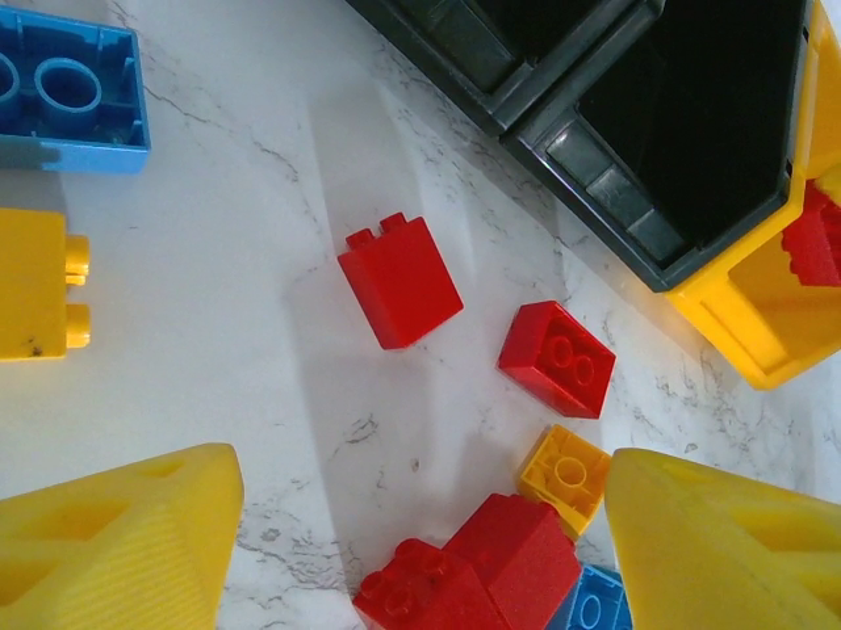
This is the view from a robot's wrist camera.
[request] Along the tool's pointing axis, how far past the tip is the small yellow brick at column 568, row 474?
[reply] Looks like 3.4 inches.
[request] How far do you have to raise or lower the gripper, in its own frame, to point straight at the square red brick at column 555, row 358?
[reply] Move the gripper 1.9 inches down.
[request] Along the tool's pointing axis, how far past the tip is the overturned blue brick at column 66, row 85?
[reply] Looks like 2.7 inches.
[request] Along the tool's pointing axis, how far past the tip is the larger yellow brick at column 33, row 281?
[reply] Looks like 1.0 inches.
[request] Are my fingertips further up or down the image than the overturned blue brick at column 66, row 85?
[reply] The fingertips are further down in the image.
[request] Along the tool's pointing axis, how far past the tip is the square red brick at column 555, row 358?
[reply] Looks like 4.3 inches.
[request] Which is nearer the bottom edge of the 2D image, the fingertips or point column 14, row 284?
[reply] The fingertips are nearer the bottom of the 2D image than point column 14, row 284.
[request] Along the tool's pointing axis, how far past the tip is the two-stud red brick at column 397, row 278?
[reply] Looks like 3.7 inches.
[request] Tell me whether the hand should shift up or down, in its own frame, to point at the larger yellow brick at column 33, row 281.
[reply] You'd move up.
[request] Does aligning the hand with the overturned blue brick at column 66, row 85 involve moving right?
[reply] No.
